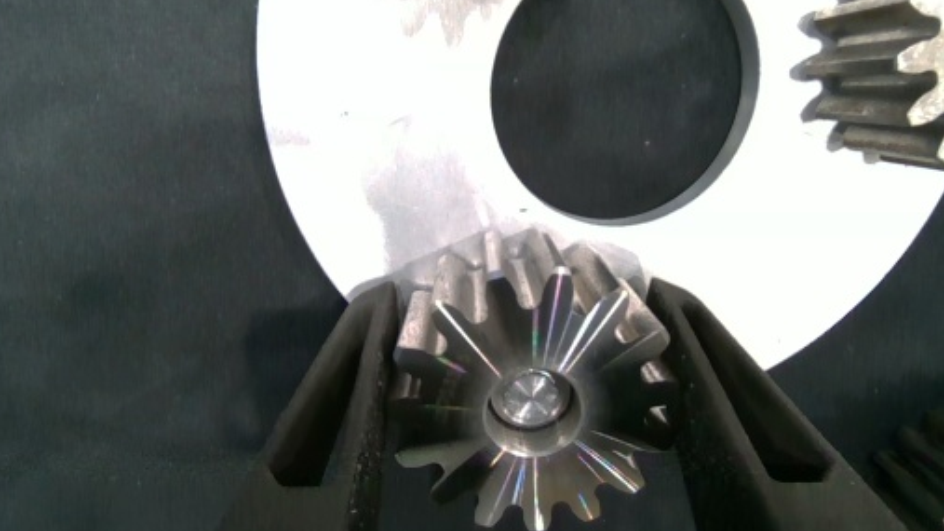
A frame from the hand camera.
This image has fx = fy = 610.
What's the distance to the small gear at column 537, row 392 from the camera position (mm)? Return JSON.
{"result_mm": 107}
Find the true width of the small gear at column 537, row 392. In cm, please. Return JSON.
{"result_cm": 4.7}
